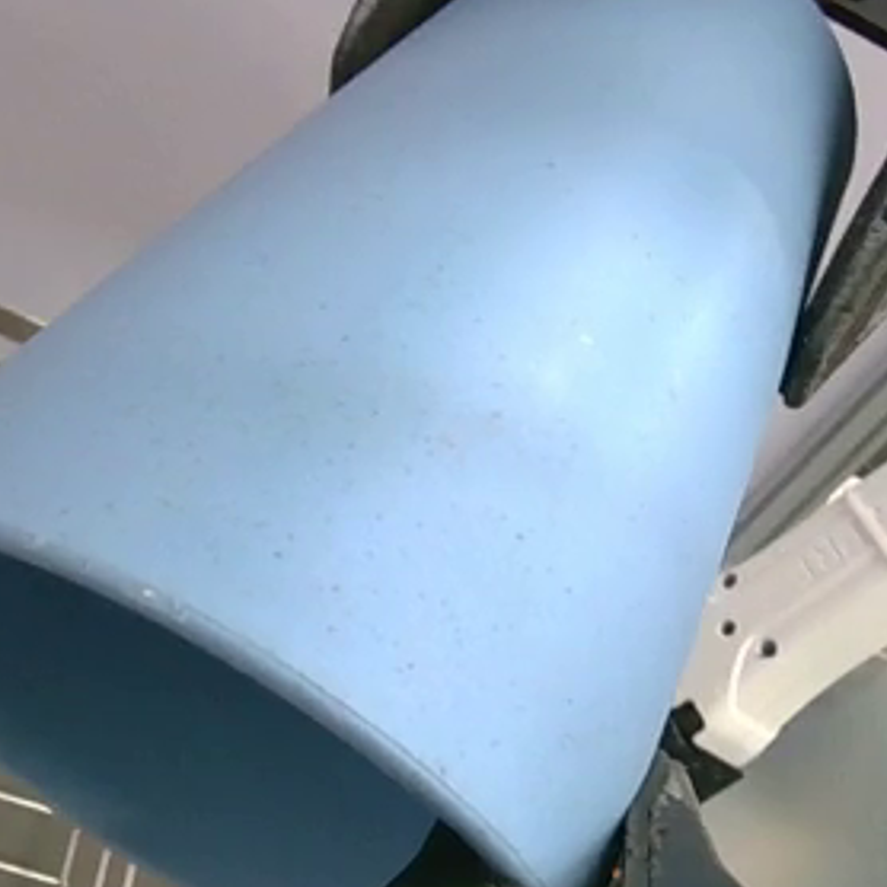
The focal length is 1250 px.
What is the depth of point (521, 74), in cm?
14.0
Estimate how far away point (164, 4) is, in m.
0.568
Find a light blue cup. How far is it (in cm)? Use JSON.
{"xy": [311, 556], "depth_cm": 9.4}
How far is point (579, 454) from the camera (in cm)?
11.3
